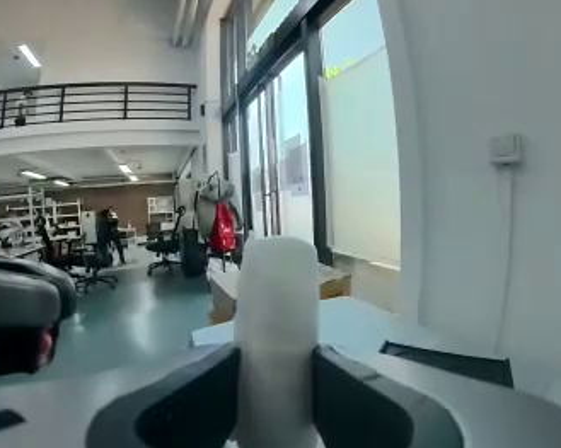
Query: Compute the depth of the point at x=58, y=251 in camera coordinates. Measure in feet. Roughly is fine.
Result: around 11 ft
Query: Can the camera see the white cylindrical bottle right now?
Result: yep
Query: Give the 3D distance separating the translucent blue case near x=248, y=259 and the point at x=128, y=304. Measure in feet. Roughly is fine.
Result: not visible
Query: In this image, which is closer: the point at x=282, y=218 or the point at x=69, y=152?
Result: the point at x=282, y=218
